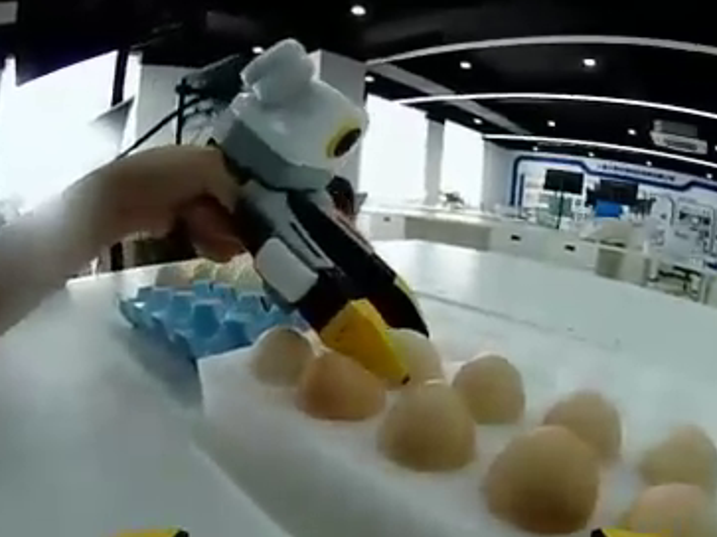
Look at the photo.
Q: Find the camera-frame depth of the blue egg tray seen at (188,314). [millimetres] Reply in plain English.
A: The blue egg tray seen at (188,314) lies at roughly 343 mm from the camera.
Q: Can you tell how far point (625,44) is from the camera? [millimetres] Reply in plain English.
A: Point (625,44) appears at a camera distance of 3165 mm.
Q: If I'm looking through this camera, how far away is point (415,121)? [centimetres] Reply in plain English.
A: From where the picture was taken, point (415,121) is about 625.3 cm away.
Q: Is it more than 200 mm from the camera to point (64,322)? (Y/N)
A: Y
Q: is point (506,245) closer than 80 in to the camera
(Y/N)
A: N
